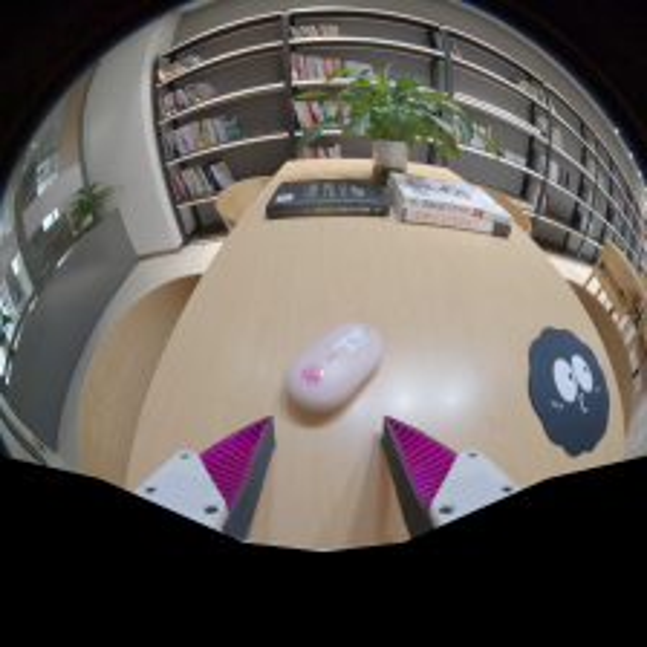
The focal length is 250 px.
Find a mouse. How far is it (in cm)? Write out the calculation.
Location: (336, 362)
Endpoints: (311, 343), (356, 388)
Span in the image = √((356 - 311)² + (388 - 343)²) = 64 px
Real span ≈ 5.6 cm
Distance from the camera = focal length × real span / span in the image = 250 × 5.6 / 64 = 21.9 cm
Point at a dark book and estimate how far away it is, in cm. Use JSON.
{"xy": [327, 197], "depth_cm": 46.4}
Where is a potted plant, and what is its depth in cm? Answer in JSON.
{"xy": [397, 116], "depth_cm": 37.9}
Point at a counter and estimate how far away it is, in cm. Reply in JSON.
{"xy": [261, 290], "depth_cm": 32.5}
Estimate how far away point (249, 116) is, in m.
1.437
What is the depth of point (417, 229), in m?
0.427
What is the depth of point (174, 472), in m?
0.079
